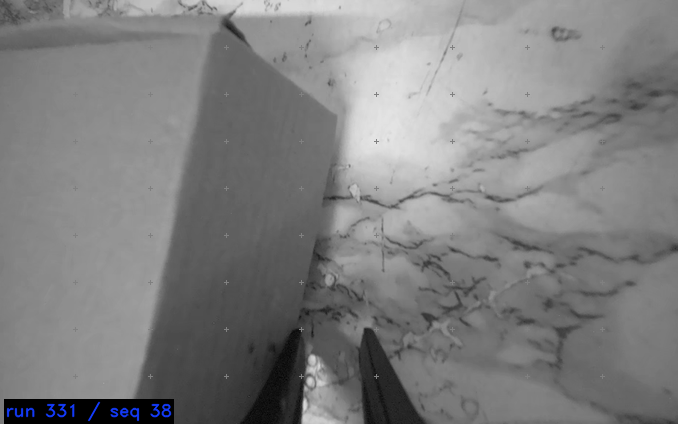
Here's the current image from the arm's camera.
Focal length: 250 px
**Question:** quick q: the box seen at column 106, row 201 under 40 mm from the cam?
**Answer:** Nope.

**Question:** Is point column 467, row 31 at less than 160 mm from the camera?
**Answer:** Yep.

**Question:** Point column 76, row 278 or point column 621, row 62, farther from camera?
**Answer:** point column 621, row 62

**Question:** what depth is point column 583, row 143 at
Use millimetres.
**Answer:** 84

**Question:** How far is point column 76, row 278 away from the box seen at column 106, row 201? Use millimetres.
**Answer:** 18

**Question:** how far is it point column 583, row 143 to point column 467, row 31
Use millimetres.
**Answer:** 56

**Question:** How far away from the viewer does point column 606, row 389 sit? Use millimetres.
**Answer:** 81

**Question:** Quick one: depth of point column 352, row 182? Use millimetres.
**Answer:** 104

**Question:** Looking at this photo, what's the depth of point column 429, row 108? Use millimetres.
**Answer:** 97

